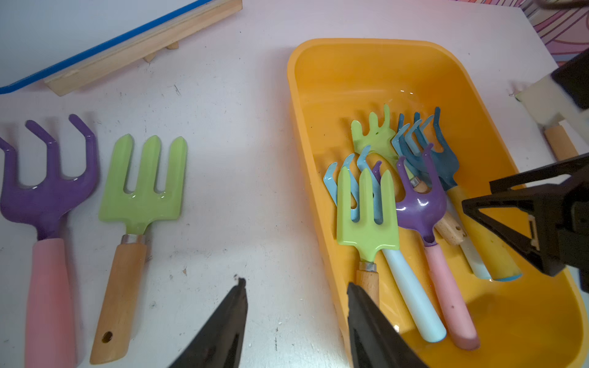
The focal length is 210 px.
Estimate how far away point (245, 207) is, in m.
0.228
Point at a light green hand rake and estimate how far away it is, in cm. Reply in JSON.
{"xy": [144, 206], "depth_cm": 20.3}
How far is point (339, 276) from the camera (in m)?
0.161
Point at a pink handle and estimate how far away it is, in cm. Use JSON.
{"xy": [459, 321], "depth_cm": 21.6}
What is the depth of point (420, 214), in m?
0.244
